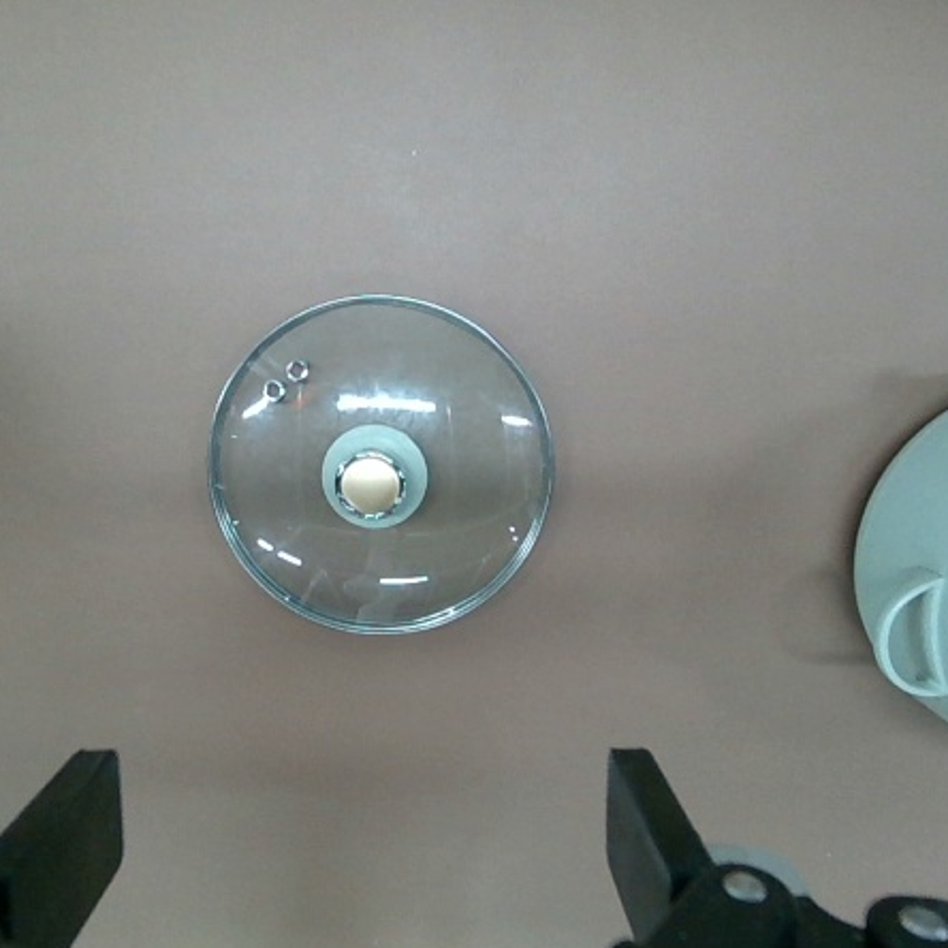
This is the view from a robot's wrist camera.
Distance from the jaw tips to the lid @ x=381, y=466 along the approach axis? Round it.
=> Something like 37 centimeters.
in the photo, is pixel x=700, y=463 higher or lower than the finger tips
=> Pixel x=700, y=463 is higher in the photo.
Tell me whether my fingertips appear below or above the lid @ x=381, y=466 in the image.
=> The fingertips appear below the lid @ x=381, y=466 in the image.
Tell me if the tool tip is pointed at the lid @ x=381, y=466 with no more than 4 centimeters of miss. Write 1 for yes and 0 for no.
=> 1
